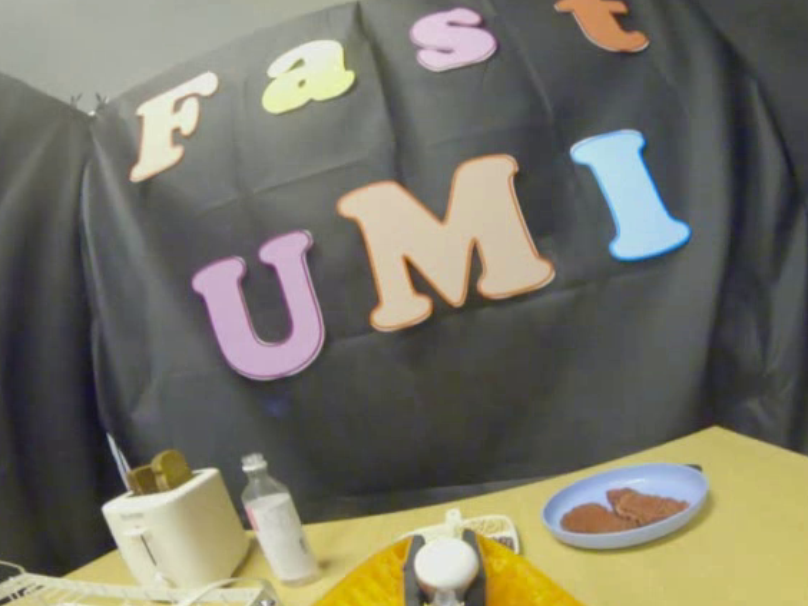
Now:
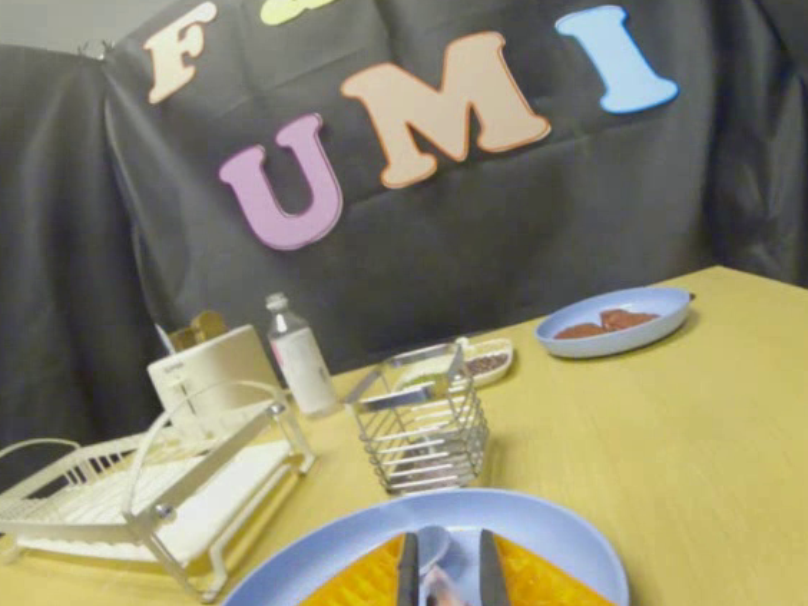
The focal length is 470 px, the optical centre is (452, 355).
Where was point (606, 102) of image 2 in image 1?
[615, 247]
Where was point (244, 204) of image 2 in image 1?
[216, 321]
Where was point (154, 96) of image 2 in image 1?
[135, 174]
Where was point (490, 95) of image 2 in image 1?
[496, 231]
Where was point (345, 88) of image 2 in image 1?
[342, 205]
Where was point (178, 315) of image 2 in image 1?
[133, 432]
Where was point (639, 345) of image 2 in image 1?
[657, 538]
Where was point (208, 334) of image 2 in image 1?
[171, 478]
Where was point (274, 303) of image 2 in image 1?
[251, 465]
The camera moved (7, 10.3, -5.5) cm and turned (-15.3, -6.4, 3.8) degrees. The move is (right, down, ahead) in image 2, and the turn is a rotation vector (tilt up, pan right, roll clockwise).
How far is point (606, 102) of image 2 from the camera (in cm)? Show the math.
Same point in image 1: (615, 247)
Lens distortion: too large to triangulate
Depth by eye ≈ 74.8 cm
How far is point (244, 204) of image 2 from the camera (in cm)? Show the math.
Same point in image 1: (216, 321)
Lens distortion: too large to triangulate
Depth by eye ≈ 97.9 cm
